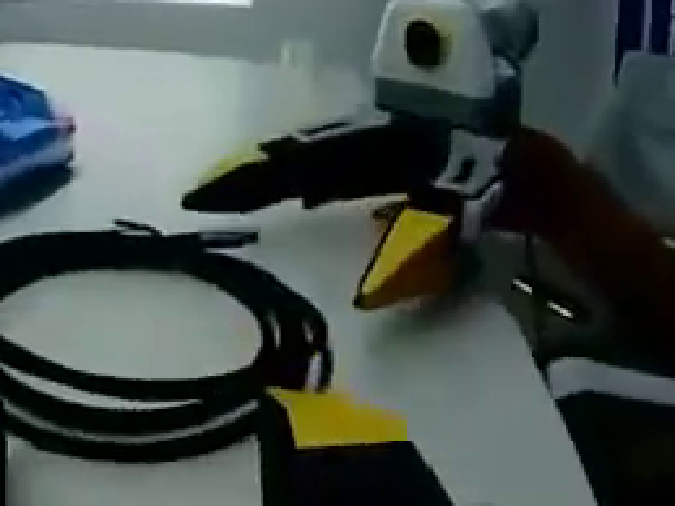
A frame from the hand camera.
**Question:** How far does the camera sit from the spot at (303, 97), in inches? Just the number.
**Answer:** 33.0

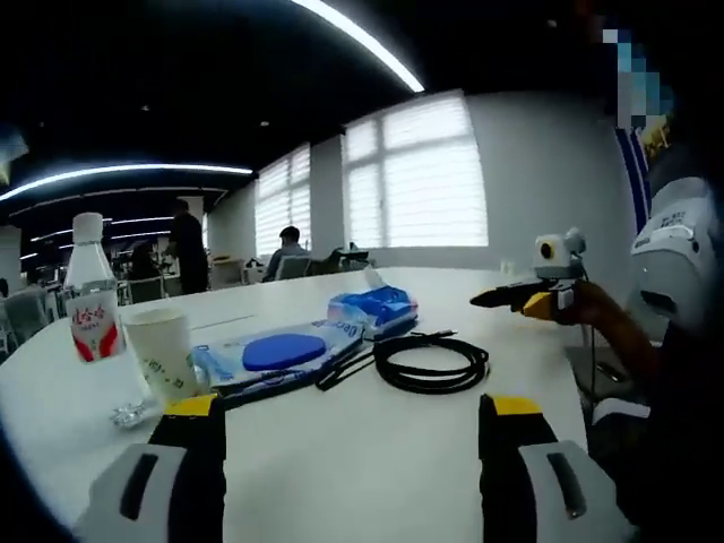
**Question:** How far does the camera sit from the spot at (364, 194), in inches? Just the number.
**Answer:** 116.9

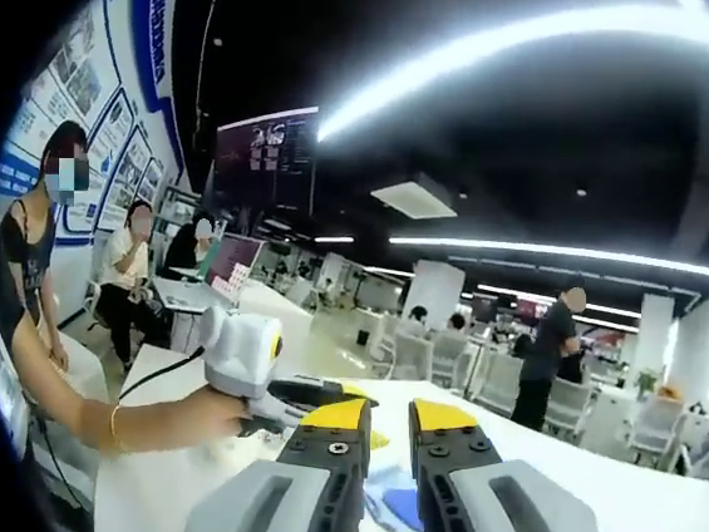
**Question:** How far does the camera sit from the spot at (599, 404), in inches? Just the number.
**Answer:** 60.4

